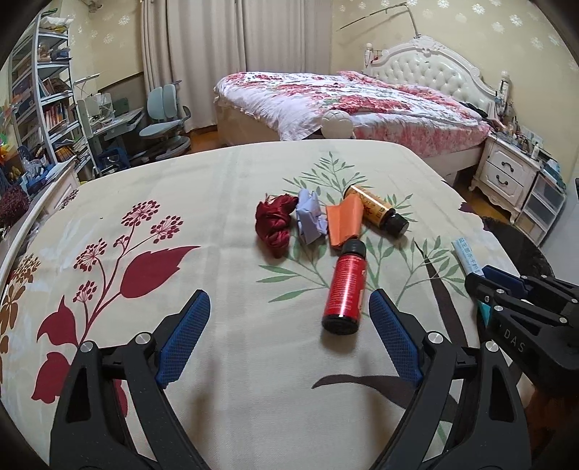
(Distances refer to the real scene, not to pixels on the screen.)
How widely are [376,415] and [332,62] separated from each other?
3.667m

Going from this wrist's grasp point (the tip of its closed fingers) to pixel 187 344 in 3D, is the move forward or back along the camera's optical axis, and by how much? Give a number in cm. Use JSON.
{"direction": "back", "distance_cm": 4.7}

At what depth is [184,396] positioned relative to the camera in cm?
9.7

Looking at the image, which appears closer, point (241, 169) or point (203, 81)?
point (241, 169)

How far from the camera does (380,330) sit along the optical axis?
0.319ft

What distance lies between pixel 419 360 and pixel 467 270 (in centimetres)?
14.6

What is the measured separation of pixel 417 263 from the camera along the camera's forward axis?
170mm

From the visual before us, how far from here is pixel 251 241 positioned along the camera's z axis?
194 millimetres

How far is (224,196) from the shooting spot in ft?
0.817

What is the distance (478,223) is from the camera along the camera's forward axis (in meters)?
0.213

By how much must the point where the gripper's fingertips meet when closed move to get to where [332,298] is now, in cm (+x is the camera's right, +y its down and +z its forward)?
(2.6, 0.5, 0.2)

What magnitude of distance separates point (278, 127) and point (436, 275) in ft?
2.067

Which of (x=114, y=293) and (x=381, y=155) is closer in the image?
(x=114, y=293)

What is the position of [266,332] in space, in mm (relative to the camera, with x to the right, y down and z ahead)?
(-16, 63, 133)

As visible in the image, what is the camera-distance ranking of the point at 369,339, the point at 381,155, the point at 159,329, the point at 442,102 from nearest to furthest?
the point at 159,329, the point at 369,339, the point at 381,155, the point at 442,102

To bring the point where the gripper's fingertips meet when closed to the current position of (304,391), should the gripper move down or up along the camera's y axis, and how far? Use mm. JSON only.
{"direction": "down", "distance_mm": 56}

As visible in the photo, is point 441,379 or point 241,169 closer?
point 441,379

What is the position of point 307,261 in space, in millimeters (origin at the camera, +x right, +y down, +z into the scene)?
(13, 22, 176)

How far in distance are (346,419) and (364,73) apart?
333.5 centimetres

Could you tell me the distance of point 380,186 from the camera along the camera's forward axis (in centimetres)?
26.1

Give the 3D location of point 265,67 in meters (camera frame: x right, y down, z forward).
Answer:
(-0.314, -2.111, 2.264)

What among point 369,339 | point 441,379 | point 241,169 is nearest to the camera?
point 441,379

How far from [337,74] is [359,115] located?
2049 mm

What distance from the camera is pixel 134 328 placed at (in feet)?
0.420

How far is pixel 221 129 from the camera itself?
1.975 metres

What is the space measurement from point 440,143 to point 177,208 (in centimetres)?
118.3

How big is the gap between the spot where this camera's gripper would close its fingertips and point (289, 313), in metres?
0.023
